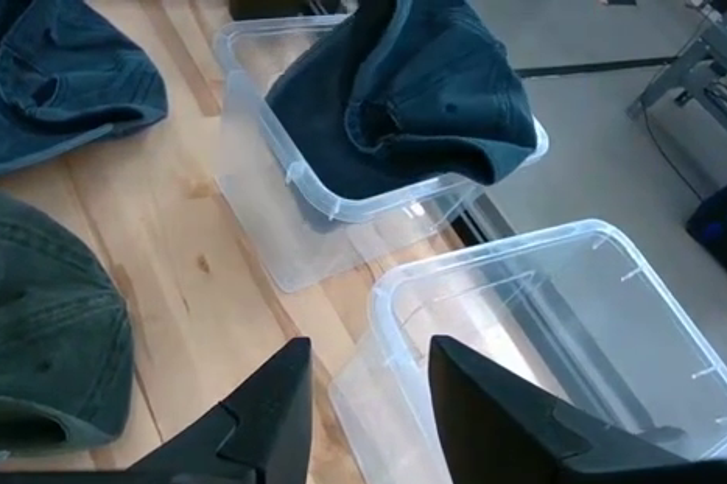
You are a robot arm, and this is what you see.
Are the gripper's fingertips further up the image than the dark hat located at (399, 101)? No.
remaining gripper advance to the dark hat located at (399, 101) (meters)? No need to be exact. 0.37 m in the pointing direction.
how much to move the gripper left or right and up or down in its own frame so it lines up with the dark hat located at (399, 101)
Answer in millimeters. Move the gripper 45 mm to the right and 46 mm up.
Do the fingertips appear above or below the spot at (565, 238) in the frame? In the frame, the fingertips are below the spot at (565, 238).
